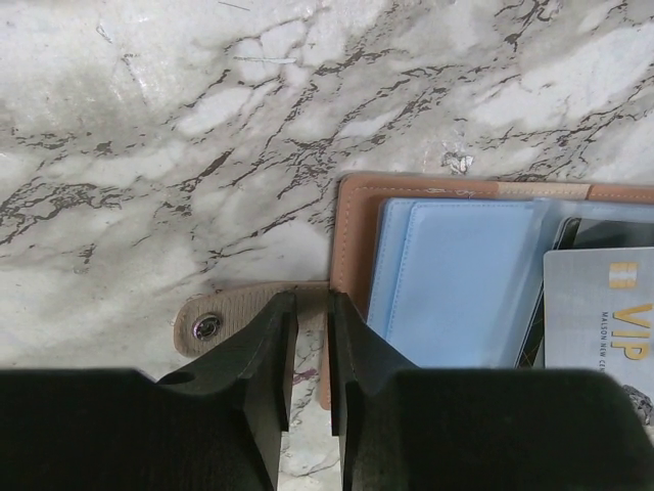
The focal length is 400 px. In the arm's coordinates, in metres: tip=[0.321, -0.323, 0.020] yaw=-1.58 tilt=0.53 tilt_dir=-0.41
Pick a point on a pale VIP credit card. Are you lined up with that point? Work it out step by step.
Pale VIP credit card: at (598, 288)
Where the gripper would land: (309, 294)
Error right in the image ≈ 0.110 m
Error up in the image ≈ 0.001 m
Image right, in the arm's axes = (cos(yaw), sin(yaw)) = (cos(-1.58), sin(-1.58)) = (-0.009, -1.000)
Image up, in the arm's axes = (-sin(yaw), cos(yaw)) = (1.000, -0.009)
Move = error right * image right + error up * image up = 0.110 * (-0.009, -1.000) + 0.001 * (1.000, -0.009) = (0.000, -0.110) m
Target = tip + move = (0.321, -0.323) + (0.000, -0.110) = (0.321, -0.433) m
Distance to move = sqrt(0.000^2 + (-0.110)^2) = 0.110 m
Lined up (within 0.02 m)? 0.110 >= 0.02, so no
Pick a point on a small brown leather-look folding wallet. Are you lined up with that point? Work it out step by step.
Small brown leather-look folding wallet: at (364, 191)
Where the gripper would land: (309, 294)
Error right in the image ≈ 0.020 m
Error up in the image ≈ 0.040 m
Image right, in the arm's axes = (cos(yaw), sin(yaw)) = (cos(-1.58), sin(-1.58)) = (-0.009, -1.000)
Image up, in the arm's axes = (-sin(yaw), cos(yaw)) = (1.000, -0.009)
Move = error right * image right + error up * image up = 0.020 * (-0.009, -1.000) + 0.040 * (1.000, -0.009) = (0.040, -0.020) m
Target = tip + move = (0.321, -0.323) + (0.040, -0.020) = (0.361, -0.343) m
Distance to move = sqrt(0.040^2 + (-0.020)^2) = 0.045 m
Lined up (within 0.02 m)? 0.045 >= 0.02, so no
